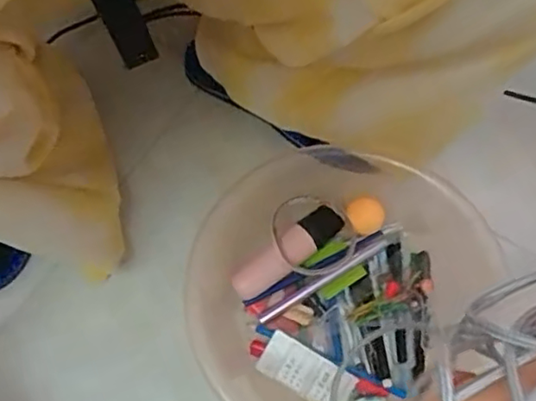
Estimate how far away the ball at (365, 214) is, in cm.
60.1
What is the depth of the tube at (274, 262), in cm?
59.9
